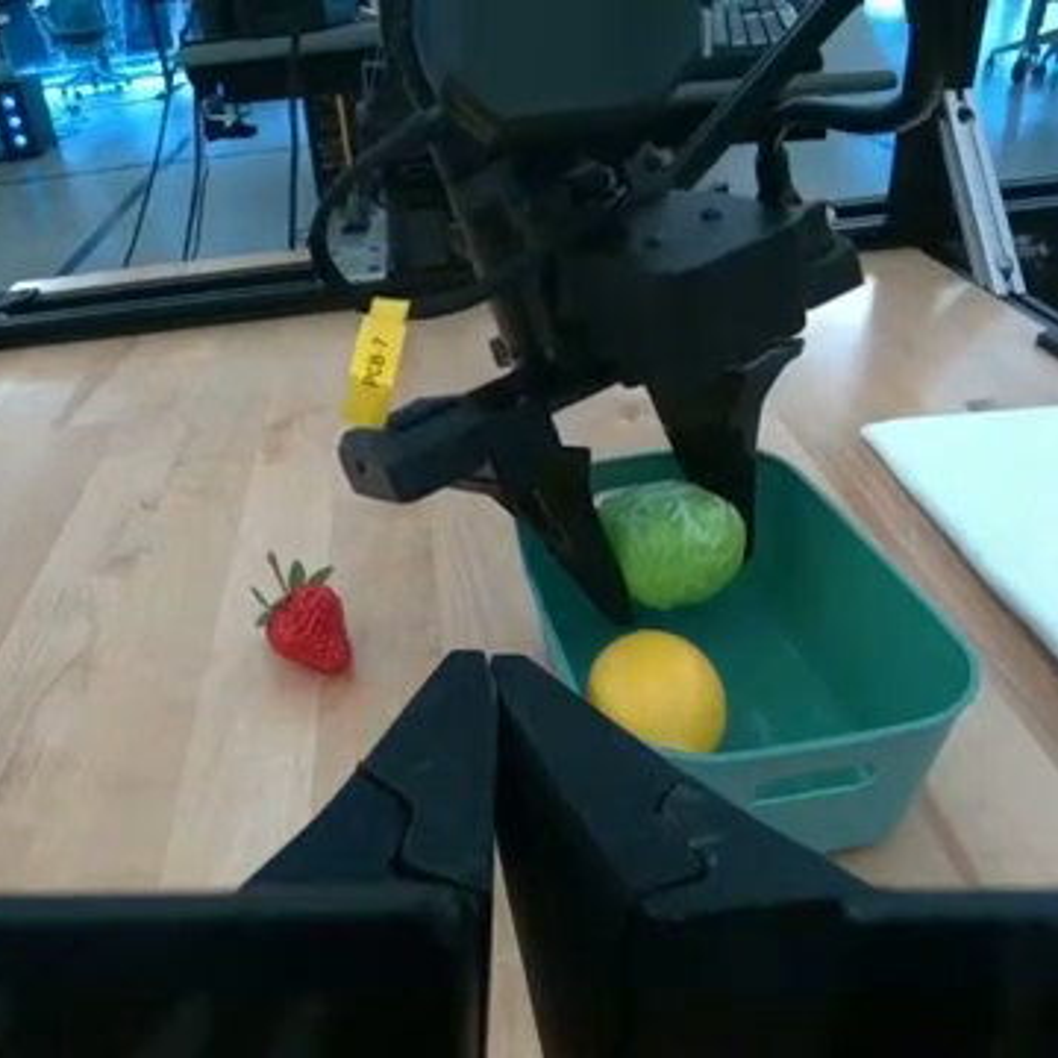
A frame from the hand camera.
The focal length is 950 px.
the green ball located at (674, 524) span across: 4.3 centimetres
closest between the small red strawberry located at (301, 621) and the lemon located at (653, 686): The lemon
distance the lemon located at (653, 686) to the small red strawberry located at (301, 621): 14.0 centimetres
